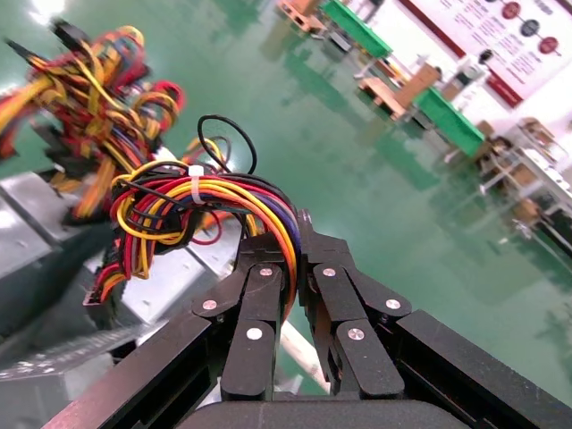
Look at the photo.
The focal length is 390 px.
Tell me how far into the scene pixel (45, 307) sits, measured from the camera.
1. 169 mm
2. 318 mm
2.
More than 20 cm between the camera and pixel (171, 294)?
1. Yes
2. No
1.
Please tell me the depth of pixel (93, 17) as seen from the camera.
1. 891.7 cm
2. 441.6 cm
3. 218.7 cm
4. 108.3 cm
3.
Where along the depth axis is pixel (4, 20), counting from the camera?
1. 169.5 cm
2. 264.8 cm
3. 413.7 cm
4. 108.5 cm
1.
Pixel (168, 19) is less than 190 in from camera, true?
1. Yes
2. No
1.
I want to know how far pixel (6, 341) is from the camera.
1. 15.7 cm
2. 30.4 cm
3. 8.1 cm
2.
